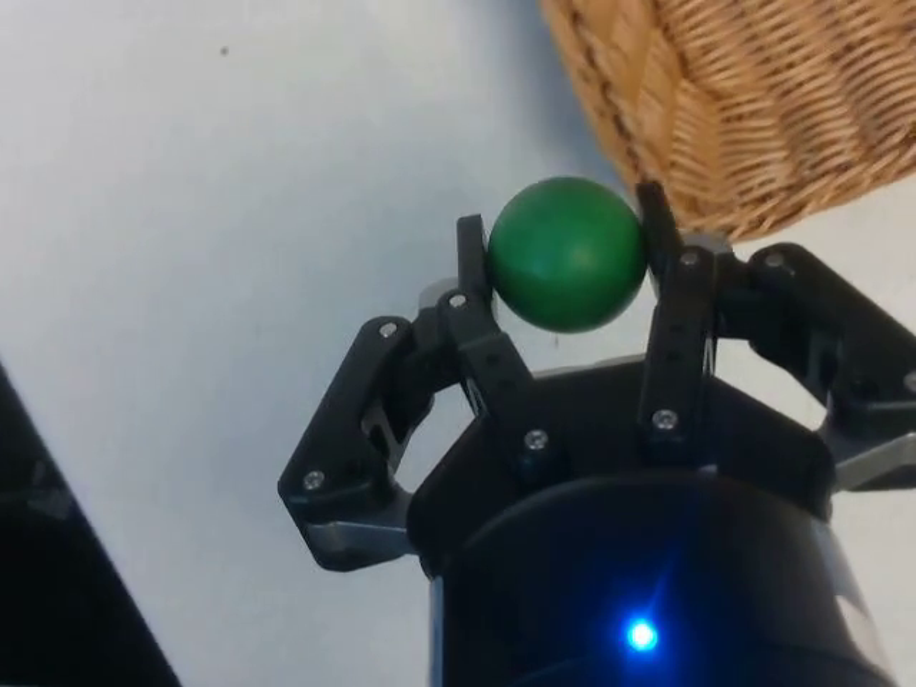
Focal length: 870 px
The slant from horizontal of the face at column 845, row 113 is 56°.
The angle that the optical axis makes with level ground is 56°.
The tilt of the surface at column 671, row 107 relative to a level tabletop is 66°.
